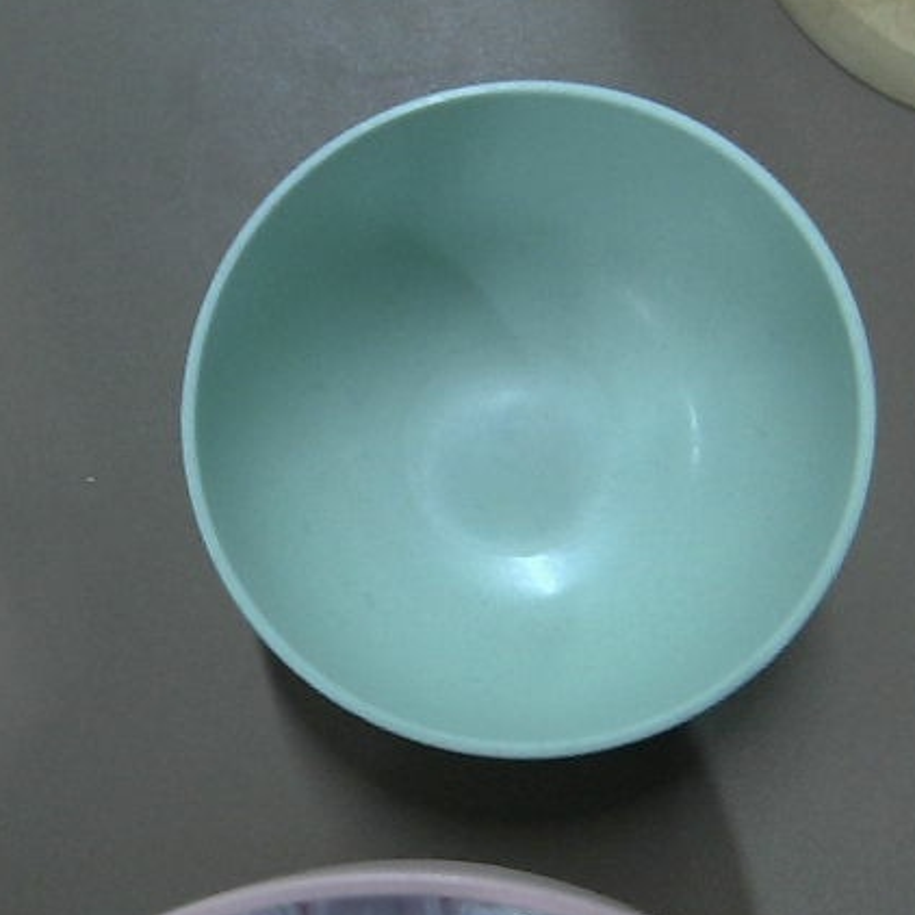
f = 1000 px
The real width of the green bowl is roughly thirteen centimetres.
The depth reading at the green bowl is twenty-five centimetres.
